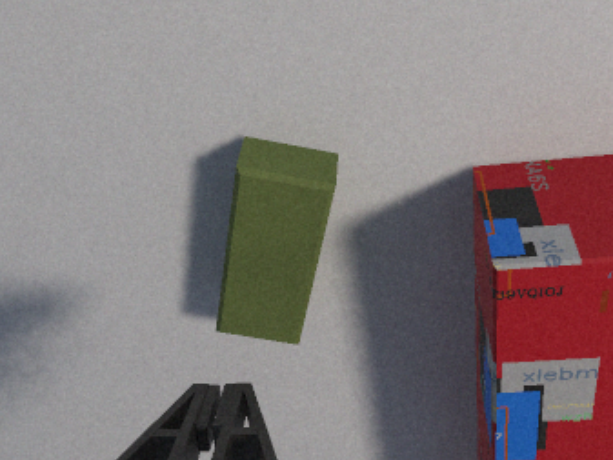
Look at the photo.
Let me know the depth of the block at [275, 239]. I need it in millimeters. Answer: Depth: 180 millimetres.
Quick one: depth of pixel [464, 422] in millimeters? Answer: Somewhere near 246 millimetres.
Pixel [228, 106] from the block at [275, 239], distance in millimeters? Answer: The distance is about 35 millimetres.
